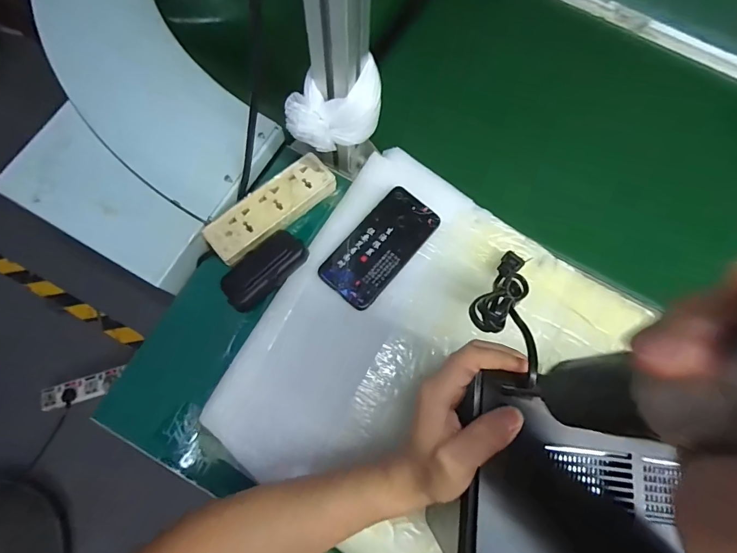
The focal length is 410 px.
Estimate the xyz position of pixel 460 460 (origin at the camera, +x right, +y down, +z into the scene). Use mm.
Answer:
(60, 121, 271)

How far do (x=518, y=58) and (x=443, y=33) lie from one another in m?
0.138

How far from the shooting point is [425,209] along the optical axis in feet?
1.699

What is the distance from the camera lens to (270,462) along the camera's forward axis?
1.485 ft

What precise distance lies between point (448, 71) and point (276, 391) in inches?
23.87

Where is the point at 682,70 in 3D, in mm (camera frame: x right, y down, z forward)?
(476, -312, 623)

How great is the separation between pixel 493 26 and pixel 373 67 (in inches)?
16.86

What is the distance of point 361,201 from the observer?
524 millimetres

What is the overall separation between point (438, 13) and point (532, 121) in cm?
24.6

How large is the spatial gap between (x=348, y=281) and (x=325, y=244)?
0.056 meters

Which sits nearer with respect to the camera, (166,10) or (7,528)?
(166,10)

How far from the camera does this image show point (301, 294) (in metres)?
0.491

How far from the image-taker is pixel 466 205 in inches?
21.06

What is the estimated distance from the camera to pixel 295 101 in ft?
1.375

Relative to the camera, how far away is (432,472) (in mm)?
281

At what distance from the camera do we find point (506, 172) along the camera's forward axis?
77.4 centimetres

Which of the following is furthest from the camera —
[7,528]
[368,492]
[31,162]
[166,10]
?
[7,528]

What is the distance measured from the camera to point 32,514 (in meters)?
1.176

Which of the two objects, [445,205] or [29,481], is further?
[29,481]

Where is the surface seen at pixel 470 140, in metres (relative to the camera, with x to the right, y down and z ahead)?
(0.190, -0.254, 0.770)

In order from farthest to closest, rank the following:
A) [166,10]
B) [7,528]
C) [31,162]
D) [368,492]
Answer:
1. [7,528]
2. [166,10]
3. [31,162]
4. [368,492]

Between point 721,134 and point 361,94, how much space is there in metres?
0.566

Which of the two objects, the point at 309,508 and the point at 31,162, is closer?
the point at 309,508
